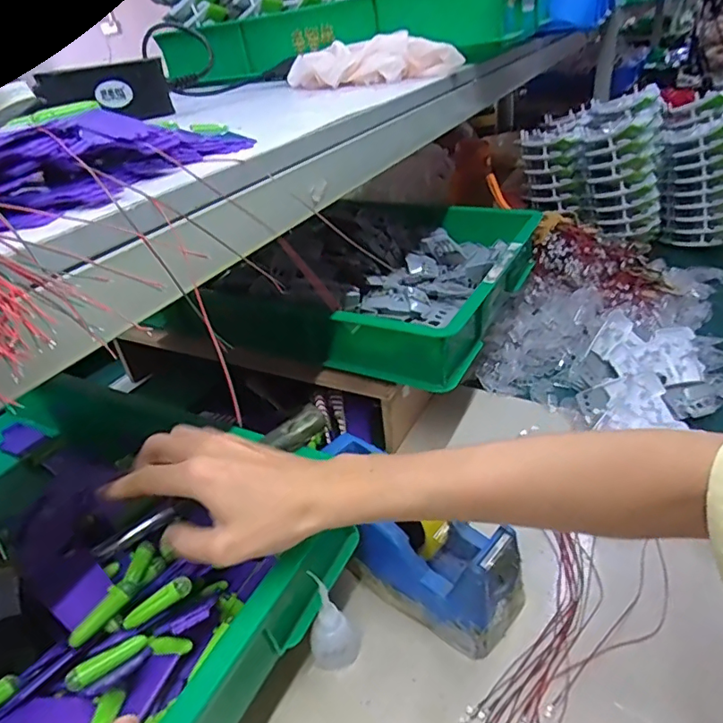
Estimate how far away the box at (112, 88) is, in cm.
54.1
